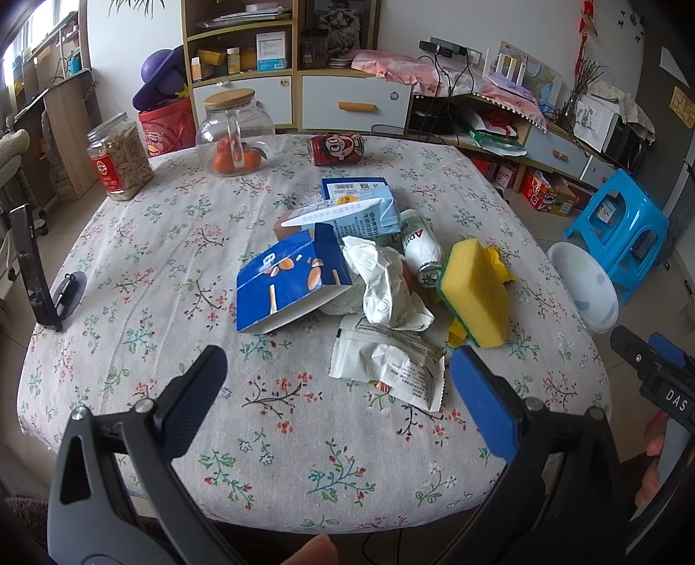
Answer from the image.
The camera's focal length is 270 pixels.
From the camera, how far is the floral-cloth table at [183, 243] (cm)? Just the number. 28.6
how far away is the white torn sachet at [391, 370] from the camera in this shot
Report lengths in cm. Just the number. 19.8
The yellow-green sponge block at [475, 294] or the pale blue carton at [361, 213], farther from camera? pale blue carton
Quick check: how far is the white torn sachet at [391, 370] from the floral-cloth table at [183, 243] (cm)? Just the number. 27.2
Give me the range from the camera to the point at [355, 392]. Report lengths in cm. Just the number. 19.6
